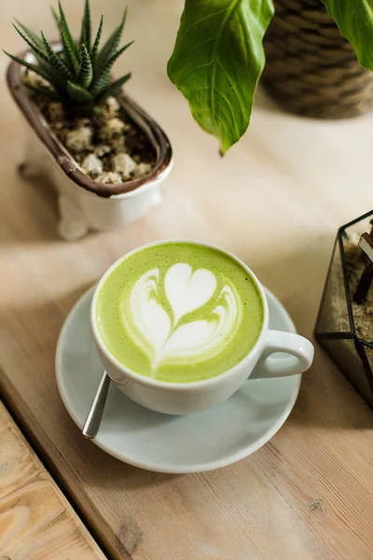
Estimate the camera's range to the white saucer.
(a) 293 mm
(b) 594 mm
b
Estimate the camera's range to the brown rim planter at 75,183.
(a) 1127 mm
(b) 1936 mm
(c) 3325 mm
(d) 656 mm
d
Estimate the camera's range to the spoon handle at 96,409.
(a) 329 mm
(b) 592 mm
b
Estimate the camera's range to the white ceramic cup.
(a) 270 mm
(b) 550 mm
b
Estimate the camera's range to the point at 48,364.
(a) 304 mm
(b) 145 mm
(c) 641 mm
c
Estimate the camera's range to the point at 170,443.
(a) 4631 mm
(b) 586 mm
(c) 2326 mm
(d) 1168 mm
b
